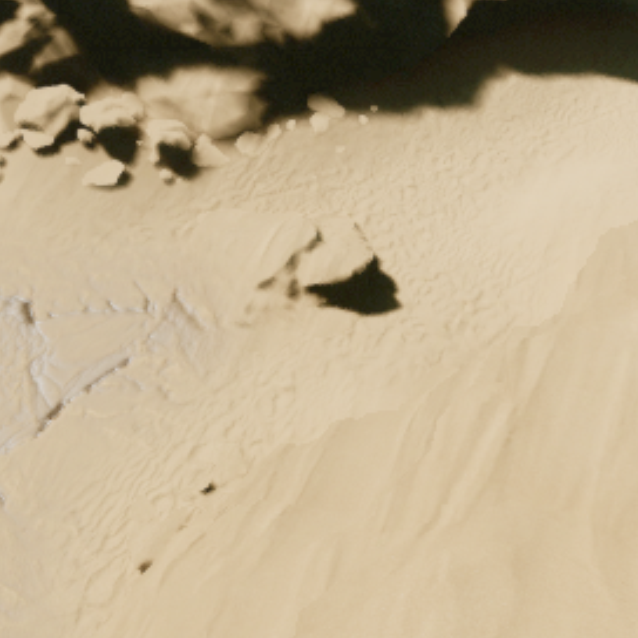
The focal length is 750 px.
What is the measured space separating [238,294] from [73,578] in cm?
632

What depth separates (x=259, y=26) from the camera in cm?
2159

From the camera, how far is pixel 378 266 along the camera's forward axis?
19.6 m

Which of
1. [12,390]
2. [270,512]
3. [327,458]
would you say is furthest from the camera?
[12,390]

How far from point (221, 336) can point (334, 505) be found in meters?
5.32

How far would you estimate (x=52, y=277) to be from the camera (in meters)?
19.6

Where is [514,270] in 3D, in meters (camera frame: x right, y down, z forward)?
(5.15, -1.27, 19.17)

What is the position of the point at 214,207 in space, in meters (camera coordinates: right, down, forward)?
(-2.68, -3.12, 20.83)

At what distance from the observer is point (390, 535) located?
1069 cm

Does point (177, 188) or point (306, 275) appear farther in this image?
point (177, 188)

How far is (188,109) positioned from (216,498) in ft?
36.0

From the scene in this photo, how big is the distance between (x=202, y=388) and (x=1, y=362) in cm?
437

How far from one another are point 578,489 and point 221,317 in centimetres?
1072

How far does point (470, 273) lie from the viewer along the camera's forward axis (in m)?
19.3

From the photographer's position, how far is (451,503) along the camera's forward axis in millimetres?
9869

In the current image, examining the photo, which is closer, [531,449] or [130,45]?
[531,449]

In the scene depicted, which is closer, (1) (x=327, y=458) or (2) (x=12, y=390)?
(1) (x=327, y=458)

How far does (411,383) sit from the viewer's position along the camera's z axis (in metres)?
17.3

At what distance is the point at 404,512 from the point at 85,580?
7141mm

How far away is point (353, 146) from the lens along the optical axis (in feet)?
73.1

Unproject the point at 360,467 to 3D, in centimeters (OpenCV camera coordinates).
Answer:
(89, 265, 1484)

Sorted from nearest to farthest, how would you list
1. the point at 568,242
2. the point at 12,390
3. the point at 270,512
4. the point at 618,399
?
the point at 618,399 < the point at 270,512 < the point at 12,390 < the point at 568,242

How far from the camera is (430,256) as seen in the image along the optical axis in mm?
19793
